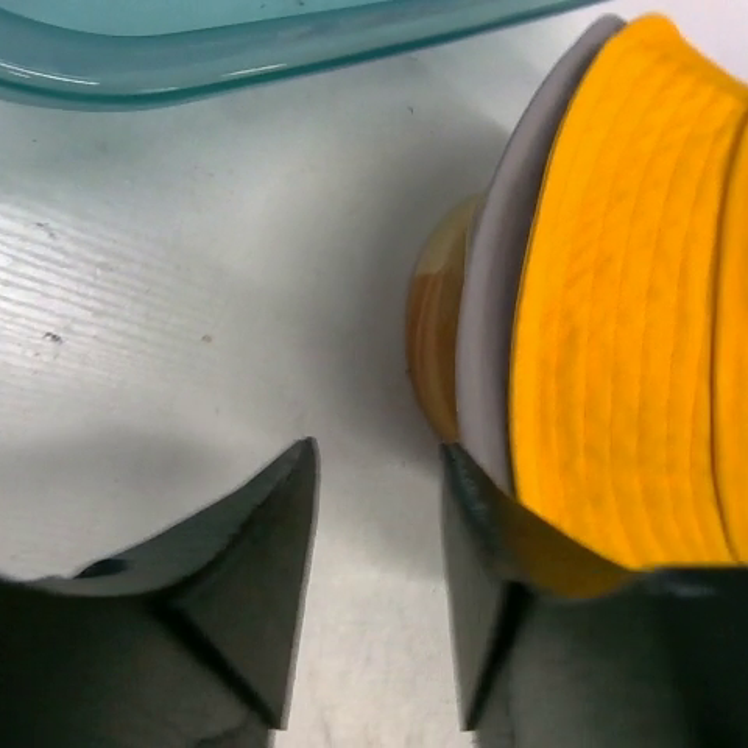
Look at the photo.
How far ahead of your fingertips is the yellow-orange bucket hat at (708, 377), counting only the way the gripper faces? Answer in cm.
2.4 cm or so.
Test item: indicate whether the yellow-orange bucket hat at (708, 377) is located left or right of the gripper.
For the yellow-orange bucket hat at (708, 377), it's right.
